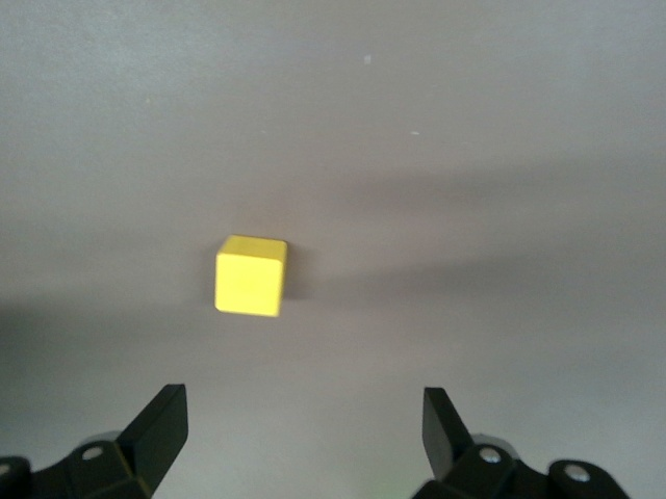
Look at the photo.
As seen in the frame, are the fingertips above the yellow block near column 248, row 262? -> no
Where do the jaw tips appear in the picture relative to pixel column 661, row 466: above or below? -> above
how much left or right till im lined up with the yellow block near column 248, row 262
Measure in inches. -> left: 2.1
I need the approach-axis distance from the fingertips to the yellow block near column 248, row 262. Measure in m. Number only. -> 0.146
